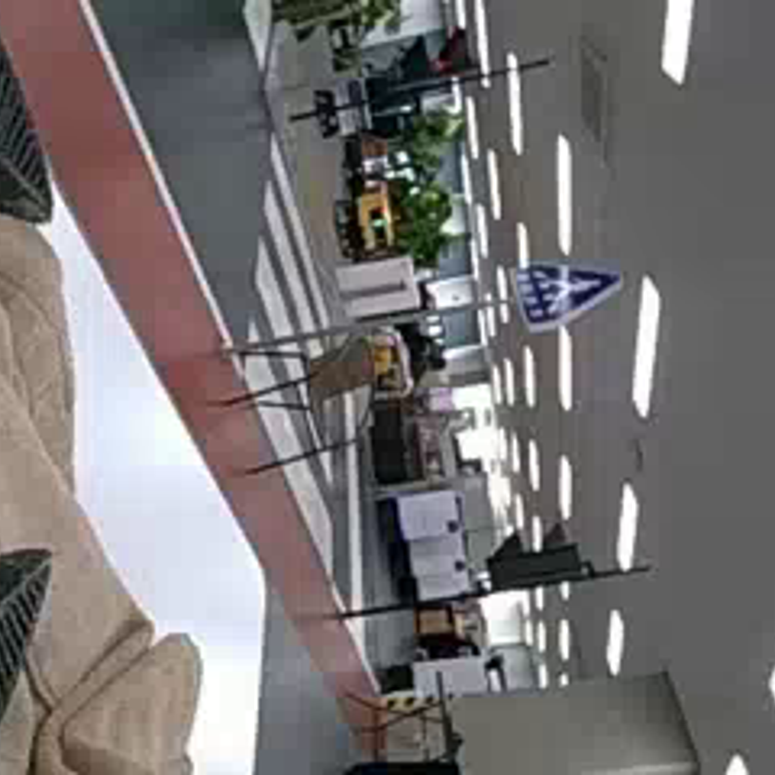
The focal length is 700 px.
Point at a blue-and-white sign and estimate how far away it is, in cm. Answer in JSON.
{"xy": [569, 295], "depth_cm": 330.3}
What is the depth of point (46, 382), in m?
0.422
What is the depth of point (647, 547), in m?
6.121
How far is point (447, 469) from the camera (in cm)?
881.5
